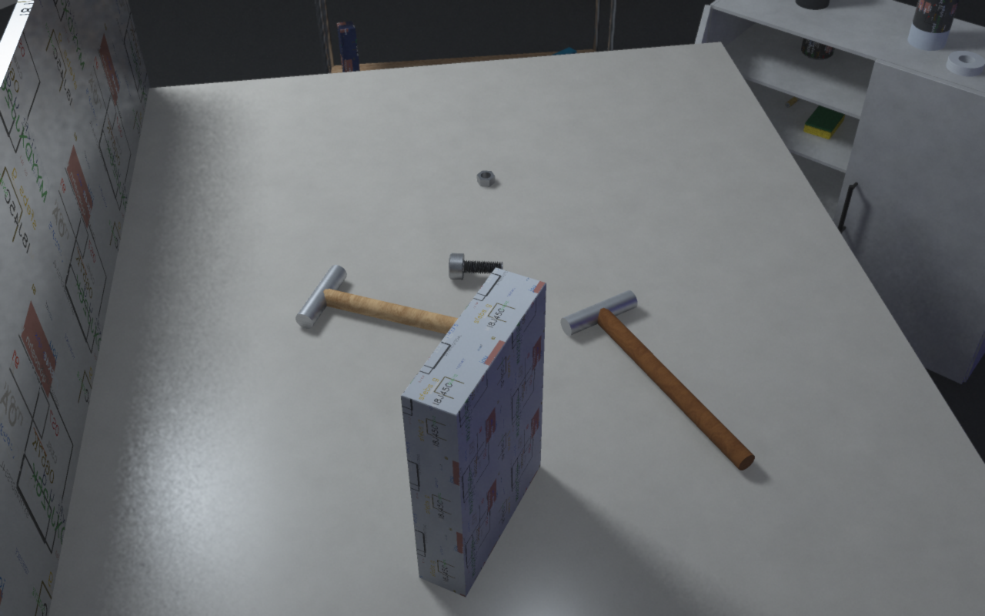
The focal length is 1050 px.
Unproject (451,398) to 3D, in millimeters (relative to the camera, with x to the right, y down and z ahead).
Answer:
(-37, 82, 953)

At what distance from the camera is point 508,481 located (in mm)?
1156

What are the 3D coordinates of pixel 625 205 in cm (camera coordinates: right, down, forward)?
(20.8, -16.0, 165.0)

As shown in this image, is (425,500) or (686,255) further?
(686,255)

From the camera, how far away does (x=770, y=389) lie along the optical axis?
135.7 centimetres

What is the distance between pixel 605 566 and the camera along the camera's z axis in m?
1.162

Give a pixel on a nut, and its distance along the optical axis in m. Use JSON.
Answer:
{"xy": [485, 179], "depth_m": 1.684}

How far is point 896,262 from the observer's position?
2370mm

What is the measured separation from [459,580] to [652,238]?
0.674 m

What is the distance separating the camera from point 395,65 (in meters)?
2.920

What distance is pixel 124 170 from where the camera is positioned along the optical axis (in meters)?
1.671

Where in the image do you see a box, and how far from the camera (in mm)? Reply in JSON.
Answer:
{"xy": [475, 428], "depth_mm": 998}

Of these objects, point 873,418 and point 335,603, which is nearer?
point 335,603

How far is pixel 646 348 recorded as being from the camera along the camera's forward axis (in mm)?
1380

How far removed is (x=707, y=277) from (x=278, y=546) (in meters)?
0.718

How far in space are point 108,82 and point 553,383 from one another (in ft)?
2.789

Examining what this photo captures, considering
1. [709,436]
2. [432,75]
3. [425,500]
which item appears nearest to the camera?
[425,500]

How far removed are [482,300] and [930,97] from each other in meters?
1.442

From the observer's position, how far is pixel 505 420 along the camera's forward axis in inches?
42.52
